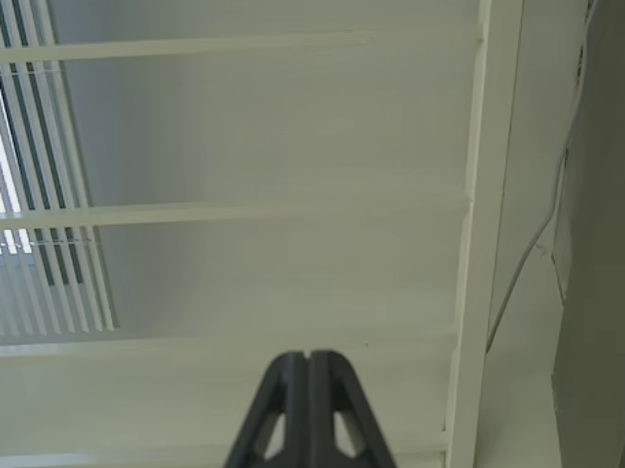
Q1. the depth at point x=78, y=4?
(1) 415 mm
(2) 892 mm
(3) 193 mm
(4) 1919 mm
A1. (2) 892 mm

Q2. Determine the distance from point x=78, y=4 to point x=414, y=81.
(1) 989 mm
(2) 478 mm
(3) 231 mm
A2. (2) 478 mm

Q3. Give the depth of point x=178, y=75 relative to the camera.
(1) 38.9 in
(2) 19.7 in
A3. (1) 38.9 in

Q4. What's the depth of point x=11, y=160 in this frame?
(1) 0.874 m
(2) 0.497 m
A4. (1) 0.874 m

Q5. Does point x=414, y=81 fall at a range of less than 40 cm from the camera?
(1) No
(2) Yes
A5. (1) No

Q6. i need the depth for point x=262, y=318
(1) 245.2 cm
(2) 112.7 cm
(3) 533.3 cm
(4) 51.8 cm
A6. (2) 112.7 cm

